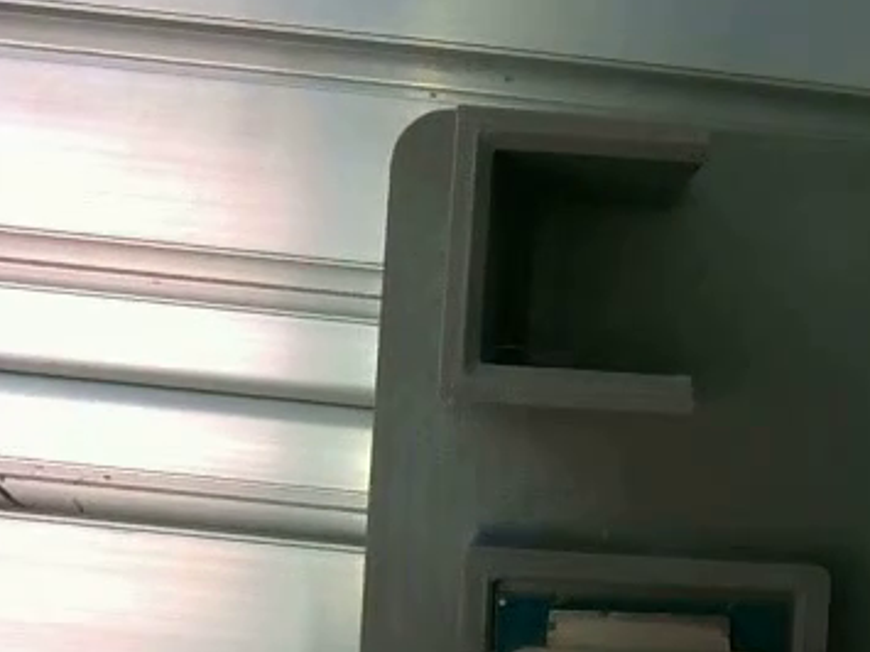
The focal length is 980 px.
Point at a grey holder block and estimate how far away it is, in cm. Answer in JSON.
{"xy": [564, 199], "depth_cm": 15.9}
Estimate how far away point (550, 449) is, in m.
0.163
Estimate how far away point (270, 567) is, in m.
0.168
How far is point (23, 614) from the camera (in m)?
0.168
